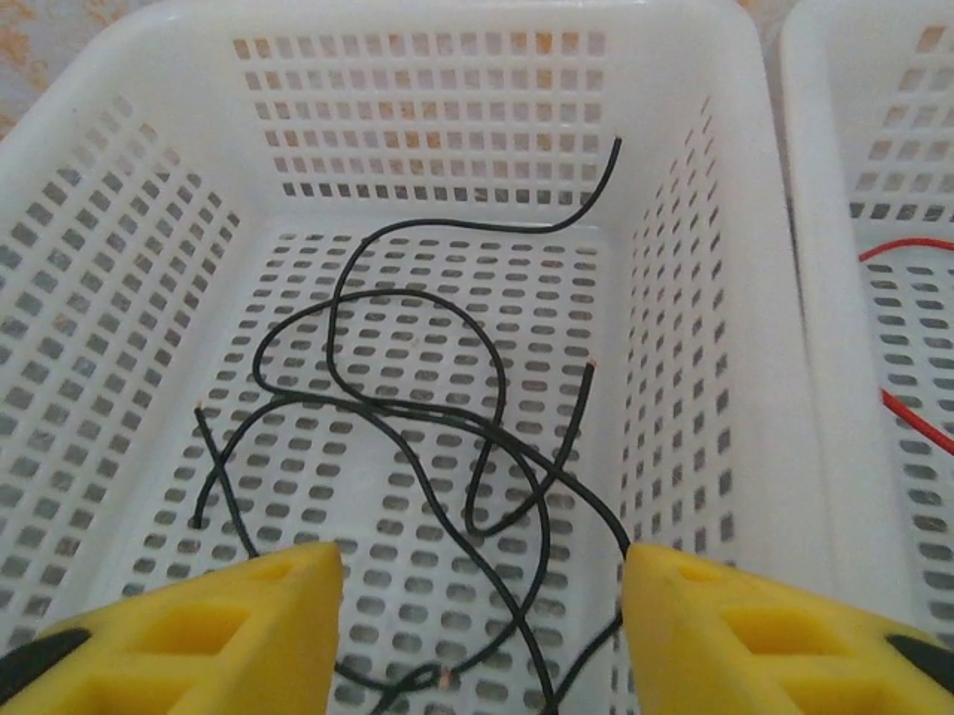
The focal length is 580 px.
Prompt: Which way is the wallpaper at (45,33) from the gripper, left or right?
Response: left

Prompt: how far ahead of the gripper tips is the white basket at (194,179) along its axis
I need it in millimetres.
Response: 214

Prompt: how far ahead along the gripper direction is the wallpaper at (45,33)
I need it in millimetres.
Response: 267

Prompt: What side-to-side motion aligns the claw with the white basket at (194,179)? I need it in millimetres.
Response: left by 137

